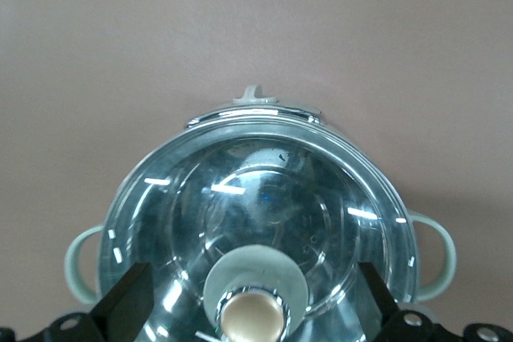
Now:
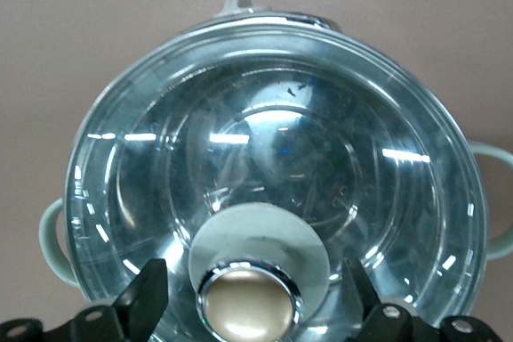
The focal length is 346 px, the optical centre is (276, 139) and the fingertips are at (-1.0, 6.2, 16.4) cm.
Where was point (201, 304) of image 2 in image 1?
[219, 318]
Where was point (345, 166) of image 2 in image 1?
[317, 219]
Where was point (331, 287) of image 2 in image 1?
[306, 317]
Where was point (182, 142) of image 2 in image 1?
[188, 189]
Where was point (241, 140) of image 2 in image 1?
[237, 191]
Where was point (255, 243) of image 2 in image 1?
[258, 274]
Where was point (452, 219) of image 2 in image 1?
[397, 268]
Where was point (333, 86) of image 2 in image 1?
[317, 159]
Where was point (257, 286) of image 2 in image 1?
[260, 306]
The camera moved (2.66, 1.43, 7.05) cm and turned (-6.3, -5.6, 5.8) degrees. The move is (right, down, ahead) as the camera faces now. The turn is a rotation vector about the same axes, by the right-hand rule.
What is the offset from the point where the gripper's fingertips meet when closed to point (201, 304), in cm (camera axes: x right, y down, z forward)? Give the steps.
Same point in image 1: (219, 318)
Lens distortion: small
With the camera's turn undone = (219, 318) rotated by (6.3, 5.6, -5.8) degrees = (271, 274)
Shift in x = 271 - 201 = 70 px
Pixels from centre = 271 - 276 = -5 px
Depth = (focal length × move right - pixels from centre × move ahead) / shift = (346 × 2.66 - (-5) × 7.05) / 70 = (920.36 - (-35.25)) / 70 = 955.61 / 70 = 13.7 cm
Right of the camera = (x - centre x) × depth / focal length = (201 - 276) × 13.7 / 346 = -3.0 cm
Down from the camera = (y - centre y) × depth / focal length = (304 - 139) × 13.7 / 346 = 6.5 cm
Offset = (right, down, depth) - fingertips = (-3.0, 6.5, 13.7) - (-1.0, 6.2, 16.4) = (-2.0, 0.3, -2.7) cm
Between the fingers? maybe
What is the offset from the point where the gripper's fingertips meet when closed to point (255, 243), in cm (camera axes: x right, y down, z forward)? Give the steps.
Same point in image 1: (258, 274)
Lens distortion: small
With the camera's turn undone = (258, 274) rotated by (6.3, 5.6, -5.8) degrees = (303, 231)
Shift in x = 303 - 255 = 48 px
Pixels from centre = 303 - 276 = 27 px
Depth = (focal length × move right - pixels from centre × move ahead) / shift = (346 × 2.66 - 27 × 7.05) / 48 = (920.36 - 190.35) / 48 = 730.01 / 48 = 15.2 cm
Right of the camera = (x - centre x) × depth / focal length = (255 - 276) × 15.2 / 346 = -0.9 cm
Down from the camera = (y - centre y) × depth / focal length = (243 - 139) × 15.2 / 346 = 4.6 cm
Offset = (right, down, depth) - fingertips = (-0.9, 4.6, 15.2) - (-1.0, 6.2, 16.4) = (0.1, -1.6, -1.2) cm
Between the fingers? maybe
